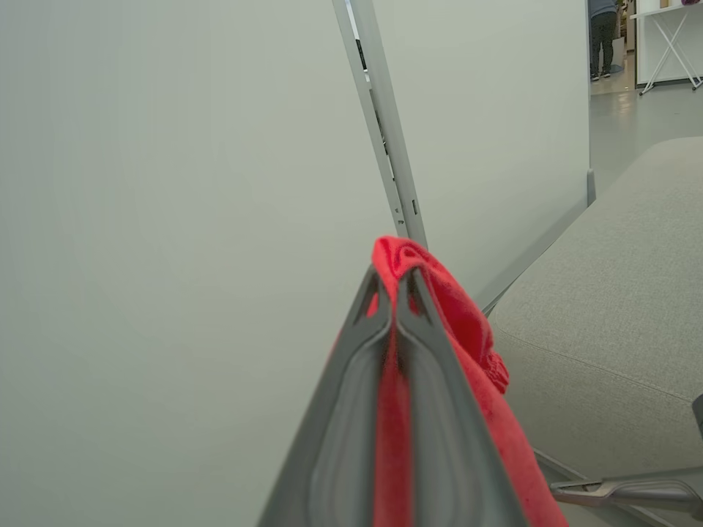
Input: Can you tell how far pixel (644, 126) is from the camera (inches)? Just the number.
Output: 101.3
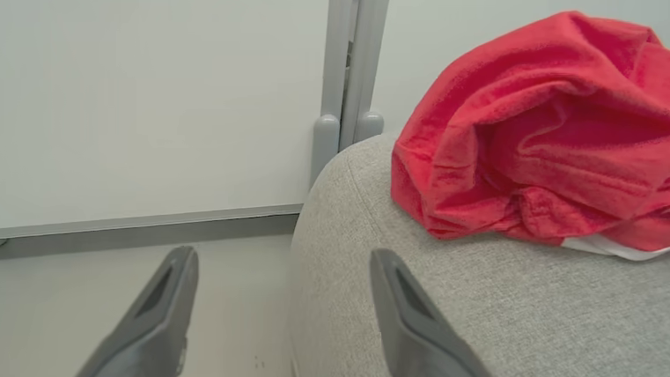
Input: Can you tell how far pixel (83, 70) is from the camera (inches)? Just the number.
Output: 20.9
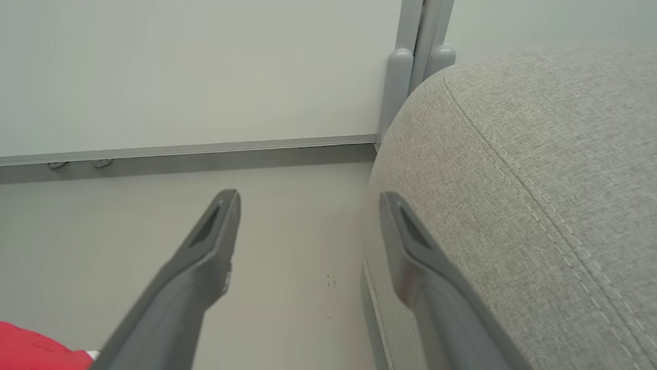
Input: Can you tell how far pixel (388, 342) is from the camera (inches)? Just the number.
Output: 12.9
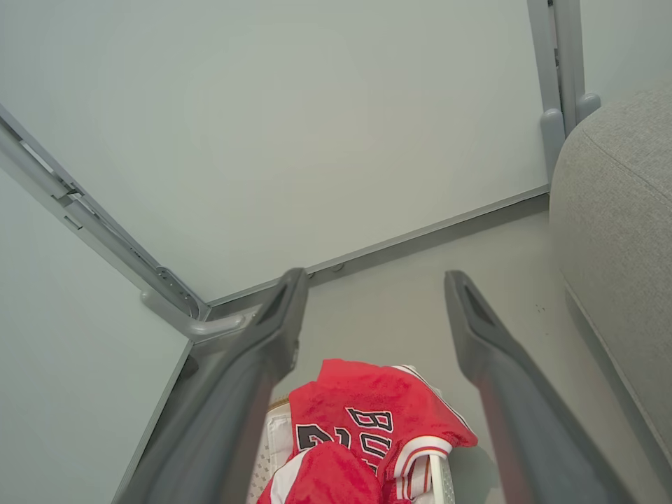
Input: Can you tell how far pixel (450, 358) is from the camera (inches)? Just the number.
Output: 23.9
